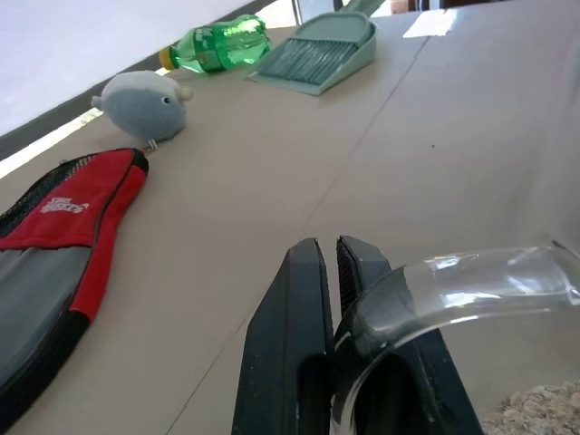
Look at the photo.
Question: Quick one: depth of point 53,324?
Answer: 196 mm

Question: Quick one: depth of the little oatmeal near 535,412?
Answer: 125 mm

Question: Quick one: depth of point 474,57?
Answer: 371 mm

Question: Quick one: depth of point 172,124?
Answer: 378 mm

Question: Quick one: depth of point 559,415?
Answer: 124 mm

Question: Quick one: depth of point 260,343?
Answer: 63 mm

